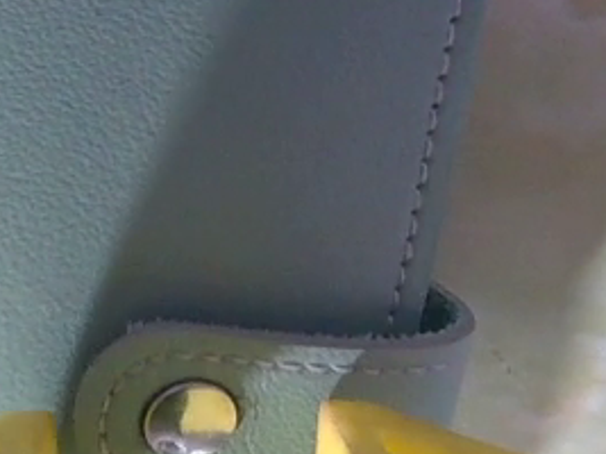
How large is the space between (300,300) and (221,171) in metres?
0.017

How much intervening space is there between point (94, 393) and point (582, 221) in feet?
0.208

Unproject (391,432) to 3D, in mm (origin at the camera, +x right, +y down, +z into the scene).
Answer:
(8, 19, 87)

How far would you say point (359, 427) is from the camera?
3.45 inches

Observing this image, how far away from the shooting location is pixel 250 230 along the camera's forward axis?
0.091 metres

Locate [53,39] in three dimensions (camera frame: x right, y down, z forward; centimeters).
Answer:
(-2.4, -1.8, 8.0)

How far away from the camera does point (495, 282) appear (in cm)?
11.8

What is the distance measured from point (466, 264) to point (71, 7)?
61mm

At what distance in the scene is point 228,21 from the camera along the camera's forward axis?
8.2cm

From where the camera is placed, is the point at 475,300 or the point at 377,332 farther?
the point at 475,300

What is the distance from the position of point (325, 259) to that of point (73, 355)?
2.8 cm

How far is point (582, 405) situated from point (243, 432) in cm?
5.2

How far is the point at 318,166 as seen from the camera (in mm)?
90

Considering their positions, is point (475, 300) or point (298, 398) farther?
point (475, 300)

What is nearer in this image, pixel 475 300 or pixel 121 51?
pixel 121 51

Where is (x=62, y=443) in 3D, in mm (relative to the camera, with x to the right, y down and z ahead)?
(-26, 23, 94)

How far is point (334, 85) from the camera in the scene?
0.087 m

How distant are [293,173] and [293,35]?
0.046 feet

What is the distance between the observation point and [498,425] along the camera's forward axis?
0.127 m

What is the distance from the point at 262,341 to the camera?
0.091 meters

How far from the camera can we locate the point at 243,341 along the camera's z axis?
9.1cm
